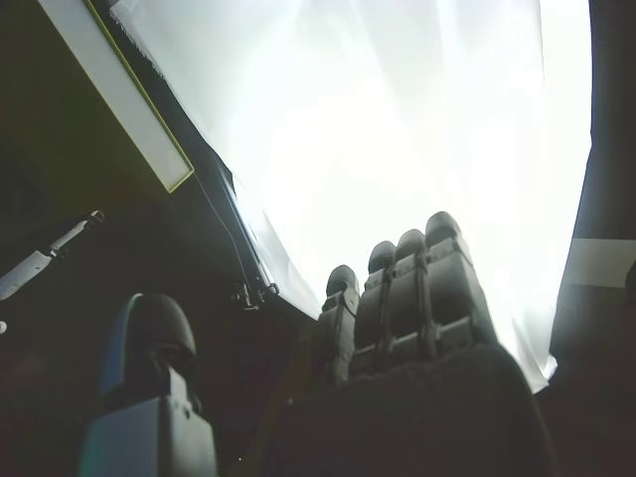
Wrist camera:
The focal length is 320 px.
**What's the camera depth reading for the point at (566, 72)? Roughly is fine. Reply in plain English.**
It's 29cm away.

**Could you estimate how far the point at (562, 242) is from the camera? Roughly is fine. Reply in plain English.**
The depth is 37cm.

**Distance between the point at (562, 242) and the point at (566, 72) please
Roughly is fine. Reply in plain English.**
Estimated: 19cm.

